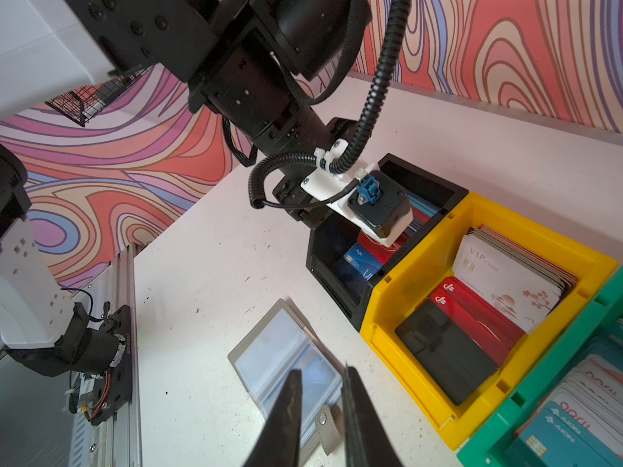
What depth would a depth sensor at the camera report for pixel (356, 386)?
Roughly 3.2in from the viewpoint.
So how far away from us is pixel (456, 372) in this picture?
Approximately 10.1in.
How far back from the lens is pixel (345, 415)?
Roughly 3.2in.
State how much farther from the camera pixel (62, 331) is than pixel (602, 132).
Pixel (62, 331) is 2.9in farther back.
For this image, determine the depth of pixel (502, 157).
About 14.5in from the camera.
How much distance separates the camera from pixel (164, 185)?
It's 27.3in away.
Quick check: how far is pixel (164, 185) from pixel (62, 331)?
About 15.0in.
